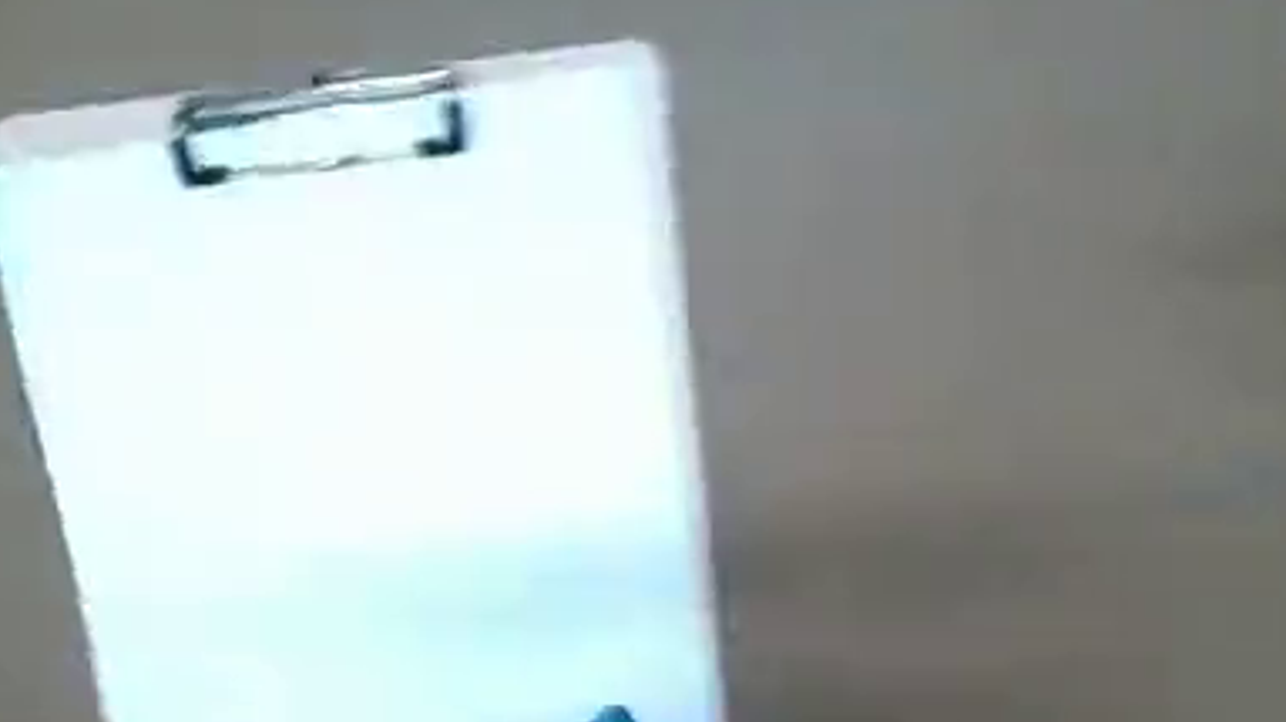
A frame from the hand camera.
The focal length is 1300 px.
[request] For my lab report, what is the width of the dark clip?
[reply] 2.5 cm.
[request] Roughly how far is the white paper located at (367, 475) from the dark clip located at (317, 122) in the actual scene?
[reply] 11.5 cm.
[request] What's the real length of the dark clip, longest dimension?
[reply] 9.7 cm.
[request] Depth reading at the white paper?
[reply] 44.0 cm.
